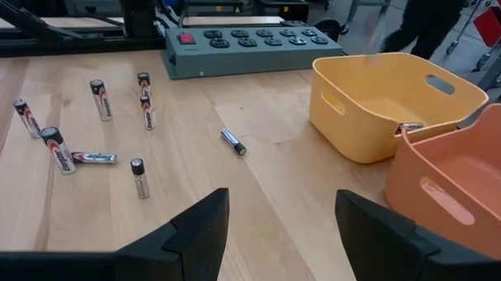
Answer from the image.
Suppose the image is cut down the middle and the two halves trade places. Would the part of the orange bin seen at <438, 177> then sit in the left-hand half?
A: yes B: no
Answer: A
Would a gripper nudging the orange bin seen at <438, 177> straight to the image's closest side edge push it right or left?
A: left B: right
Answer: B
